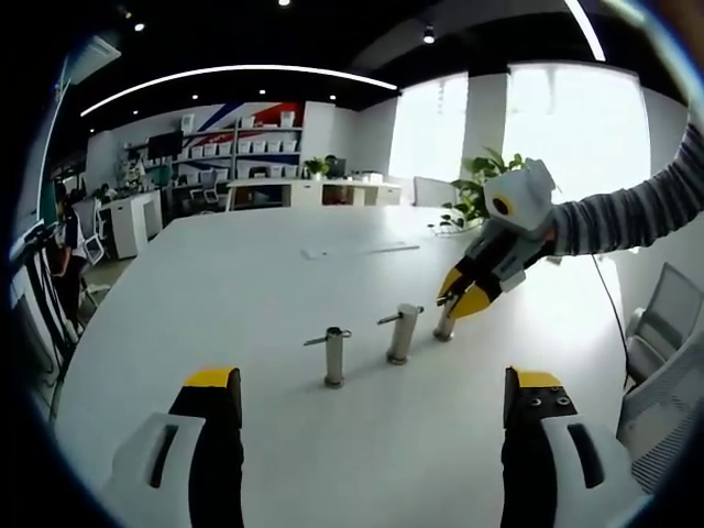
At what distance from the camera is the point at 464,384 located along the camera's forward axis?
0.203m

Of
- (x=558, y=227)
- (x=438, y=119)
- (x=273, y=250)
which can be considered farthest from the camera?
(x=438, y=119)

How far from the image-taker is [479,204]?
2.469 feet

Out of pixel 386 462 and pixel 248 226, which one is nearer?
pixel 386 462

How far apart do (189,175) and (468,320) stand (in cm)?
542.6

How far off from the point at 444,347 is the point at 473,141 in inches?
119.75

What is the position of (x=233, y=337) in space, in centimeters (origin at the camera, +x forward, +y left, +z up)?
(22.9, 15.3, -7.8)

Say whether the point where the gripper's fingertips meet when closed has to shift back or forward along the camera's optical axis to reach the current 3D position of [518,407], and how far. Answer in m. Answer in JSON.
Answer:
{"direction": "back", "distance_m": 0.052}

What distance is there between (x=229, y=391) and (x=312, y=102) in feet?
19.282

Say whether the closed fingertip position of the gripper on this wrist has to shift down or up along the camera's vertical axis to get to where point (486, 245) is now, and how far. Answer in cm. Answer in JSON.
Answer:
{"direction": "up", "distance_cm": 8.7}

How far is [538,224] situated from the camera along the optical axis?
0.189 meters

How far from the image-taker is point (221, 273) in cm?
36.3

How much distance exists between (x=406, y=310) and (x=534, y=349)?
0.706 feet

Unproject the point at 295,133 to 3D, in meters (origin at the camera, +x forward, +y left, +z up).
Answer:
(4.408, 1.594, 3.031)

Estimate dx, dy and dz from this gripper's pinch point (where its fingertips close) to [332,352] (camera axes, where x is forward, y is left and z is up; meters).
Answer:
(0.061, 0.031, -0.008)

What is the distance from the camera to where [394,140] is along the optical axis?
12.972ft

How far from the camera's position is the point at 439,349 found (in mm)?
253

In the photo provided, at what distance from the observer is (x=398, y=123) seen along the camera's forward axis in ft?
12.454

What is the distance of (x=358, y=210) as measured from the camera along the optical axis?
102.3 cm

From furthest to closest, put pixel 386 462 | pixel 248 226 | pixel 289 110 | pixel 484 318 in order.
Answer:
pixel 289 110 > pixel 248 226 > pixel 484 318 > pixel 386 462

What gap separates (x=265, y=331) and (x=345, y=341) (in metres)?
0.096

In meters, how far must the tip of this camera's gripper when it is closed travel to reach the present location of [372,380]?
0.102

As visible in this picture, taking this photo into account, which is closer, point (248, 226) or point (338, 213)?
point (248, 226)

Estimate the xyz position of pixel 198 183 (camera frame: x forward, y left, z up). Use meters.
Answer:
(3.671, 3.491, 1.788)

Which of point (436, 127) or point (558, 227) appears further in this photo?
point (436, 127)

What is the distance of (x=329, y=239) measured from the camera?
0.591m

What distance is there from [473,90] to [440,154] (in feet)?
3.817
